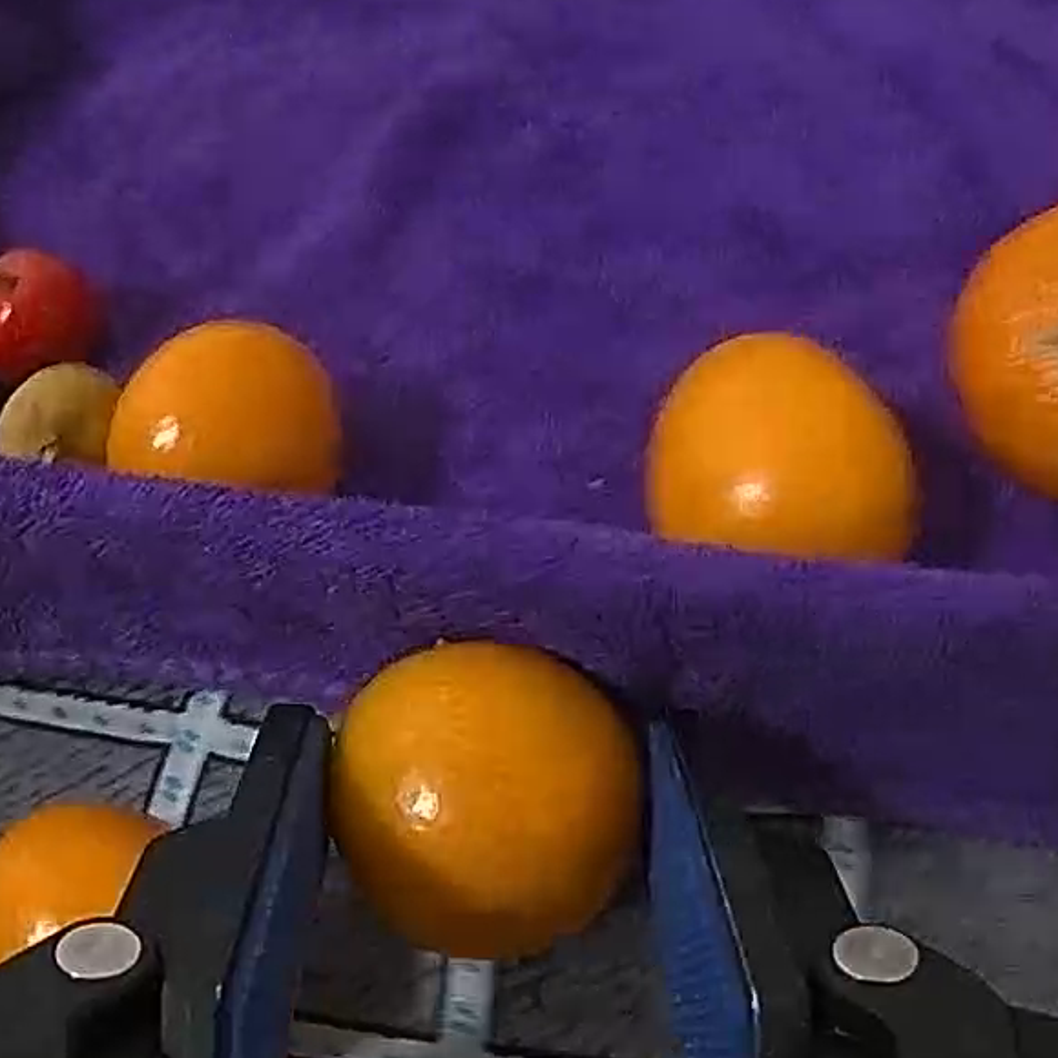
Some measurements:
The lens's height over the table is 13.1cm.
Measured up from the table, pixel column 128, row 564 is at 2.8cm.
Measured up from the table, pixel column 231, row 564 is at 3.1cm.
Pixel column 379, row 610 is 2.7cm above the table.
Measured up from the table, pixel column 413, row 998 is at 0.0cm.
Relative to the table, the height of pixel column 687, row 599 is 3.5cm.
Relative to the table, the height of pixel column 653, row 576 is 3.6cm.
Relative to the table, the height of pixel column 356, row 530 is 3.6cm.
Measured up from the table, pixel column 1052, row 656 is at 3.4cm.
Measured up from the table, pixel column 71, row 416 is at 2.4cm.
